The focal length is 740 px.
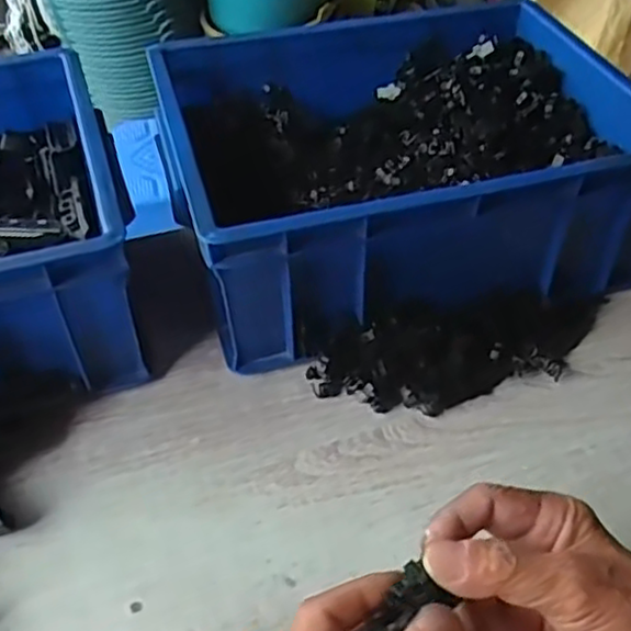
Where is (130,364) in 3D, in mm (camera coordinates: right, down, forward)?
(-122, 33, 494)

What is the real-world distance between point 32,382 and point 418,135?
35.6 centimetres

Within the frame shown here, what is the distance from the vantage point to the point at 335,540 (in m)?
0.422

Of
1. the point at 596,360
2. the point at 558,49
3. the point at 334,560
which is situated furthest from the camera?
the point at 558,49

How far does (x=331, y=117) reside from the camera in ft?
2.105

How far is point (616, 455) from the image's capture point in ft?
1.498

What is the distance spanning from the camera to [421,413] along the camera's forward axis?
48.3cm

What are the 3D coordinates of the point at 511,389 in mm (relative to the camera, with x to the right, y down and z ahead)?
(134, 50, 497)

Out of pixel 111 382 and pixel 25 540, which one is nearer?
pixel 25 540

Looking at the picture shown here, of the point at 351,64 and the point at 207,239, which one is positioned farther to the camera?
the point at 351,64

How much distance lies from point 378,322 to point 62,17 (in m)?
1.242

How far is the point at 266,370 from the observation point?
20.20 inches

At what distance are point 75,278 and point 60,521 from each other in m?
0.143

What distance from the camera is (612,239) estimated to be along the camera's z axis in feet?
1.687

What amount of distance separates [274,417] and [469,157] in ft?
0.799

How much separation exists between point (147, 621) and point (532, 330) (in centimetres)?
31.5

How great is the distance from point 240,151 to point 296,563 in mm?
343

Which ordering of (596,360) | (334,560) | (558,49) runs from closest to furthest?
(334,560)
(596,360)
(558,49)

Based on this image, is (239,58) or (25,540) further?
(239,58)

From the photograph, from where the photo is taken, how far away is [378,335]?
19.36 inches

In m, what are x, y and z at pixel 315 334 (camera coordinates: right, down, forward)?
(0.000, 0.013, 0.493)

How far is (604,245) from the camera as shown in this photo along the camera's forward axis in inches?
20.22

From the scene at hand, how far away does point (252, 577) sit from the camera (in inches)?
16.08
